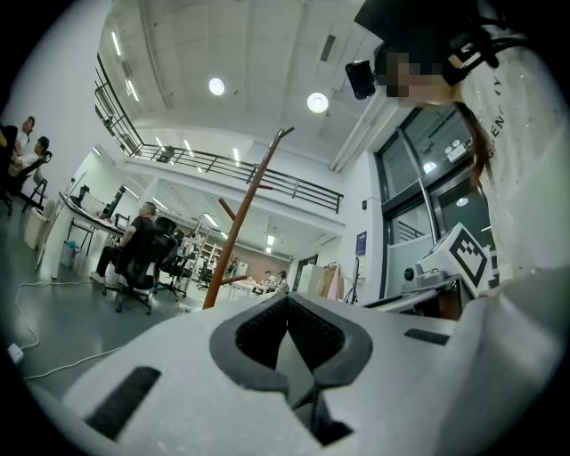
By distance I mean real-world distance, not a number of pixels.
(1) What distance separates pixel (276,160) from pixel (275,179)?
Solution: 853 millimeters.
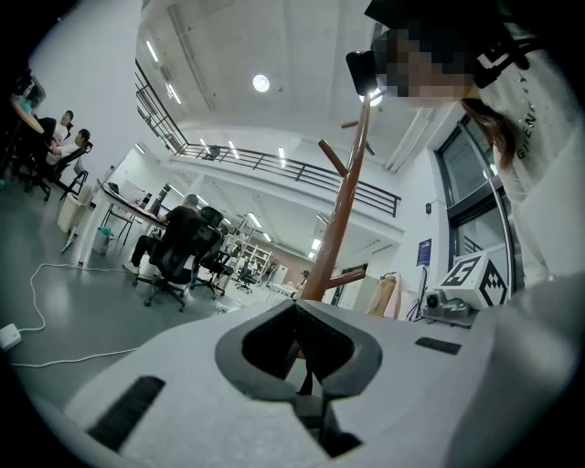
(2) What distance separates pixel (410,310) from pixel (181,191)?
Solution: 7367 millimeters.
